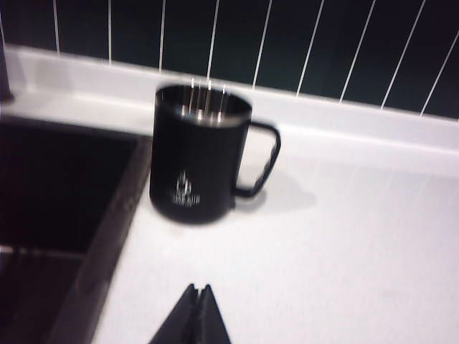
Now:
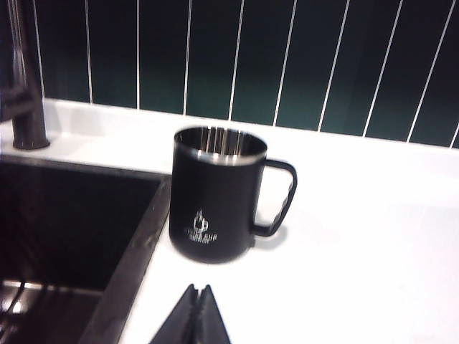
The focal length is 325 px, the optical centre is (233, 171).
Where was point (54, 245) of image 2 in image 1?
[26, 206]
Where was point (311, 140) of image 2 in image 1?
[290, 102]
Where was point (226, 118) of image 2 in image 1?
[205, 75]
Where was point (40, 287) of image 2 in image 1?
[11, 249]
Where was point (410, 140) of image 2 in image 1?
[385, 105]
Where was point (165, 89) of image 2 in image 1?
[139, 42]
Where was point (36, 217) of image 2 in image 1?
[4, 177]
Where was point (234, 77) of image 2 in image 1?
[214, 31]
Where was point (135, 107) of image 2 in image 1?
[106, 58]
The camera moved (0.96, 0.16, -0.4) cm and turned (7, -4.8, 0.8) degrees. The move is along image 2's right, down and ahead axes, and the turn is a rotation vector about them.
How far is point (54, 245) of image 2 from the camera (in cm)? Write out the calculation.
In image 1: (26, 206)
Lens distortion: small
Corrected for the turn = (26, 206) rotated by (-7, 4.8, -0.8) degrees = (59, 247)
Shift in x = 59 - 54 = 5 px, too small to triangulate
Depth by eye ≈ 46.7 cm
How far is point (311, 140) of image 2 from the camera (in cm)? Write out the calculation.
In image 1: (290, 102)
Lens distortion: small
Corrected for the turn = (290, 102) rotated by (-7, 4.8, -0.8) degrees = (317, 141)
Shift in x = 317 - 311 = 6 px, too small to triangulate
Depth by eye ≈ 55.2 cm
